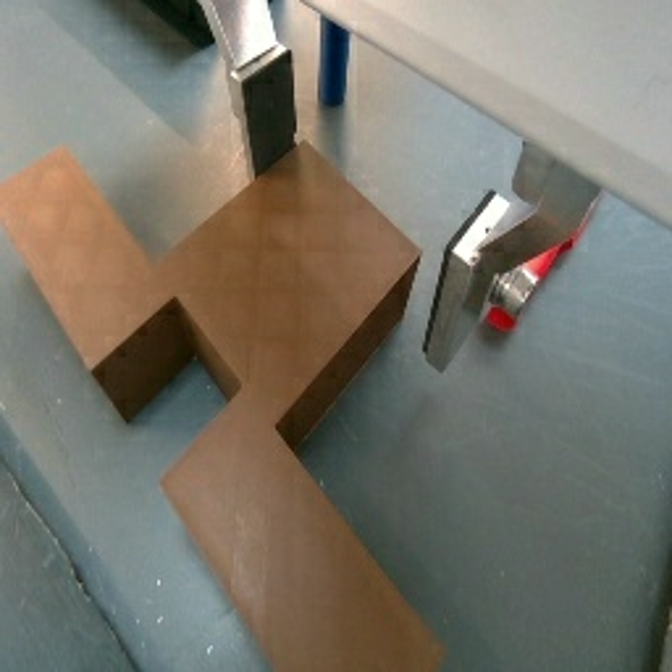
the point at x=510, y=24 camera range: 0.062 meters.
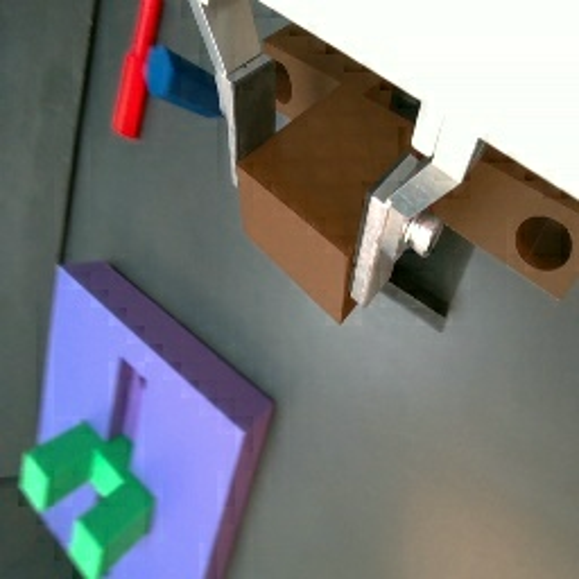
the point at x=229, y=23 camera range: 0.138 meters.
